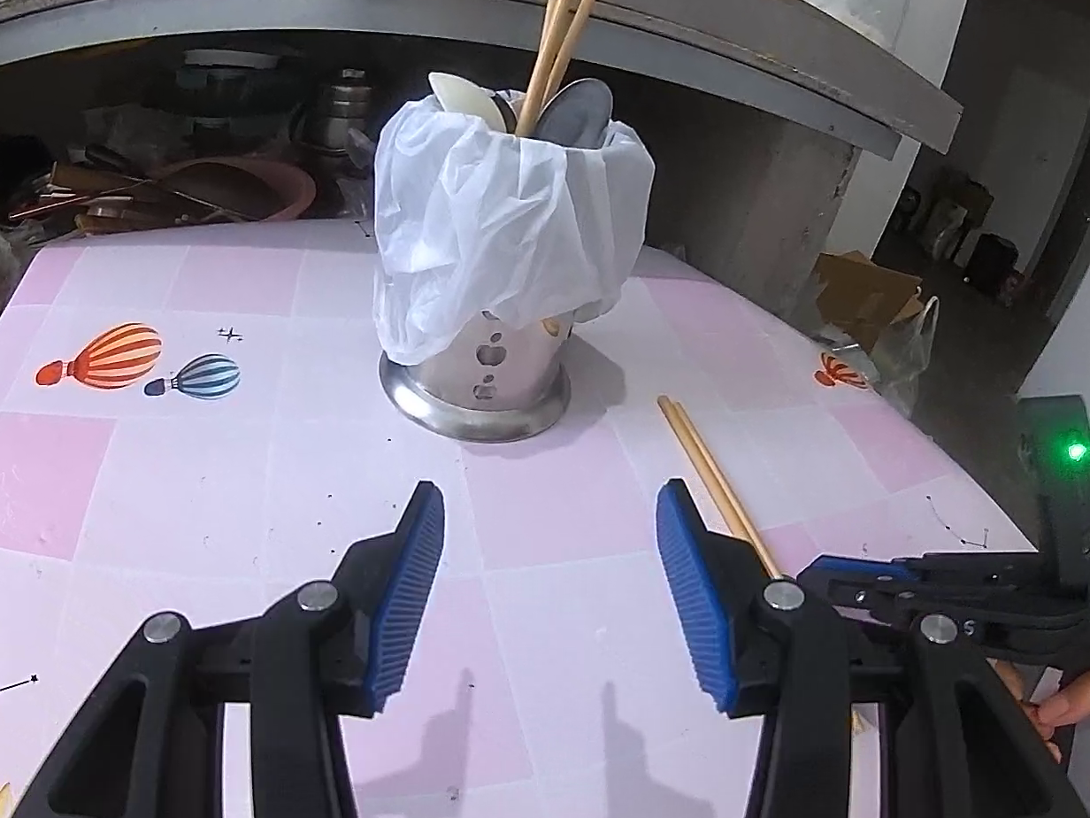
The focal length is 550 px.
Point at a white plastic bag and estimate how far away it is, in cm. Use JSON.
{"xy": [521, 230], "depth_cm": 21.7}
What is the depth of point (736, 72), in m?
0.421
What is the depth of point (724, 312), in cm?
49.7
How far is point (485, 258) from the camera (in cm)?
22.0
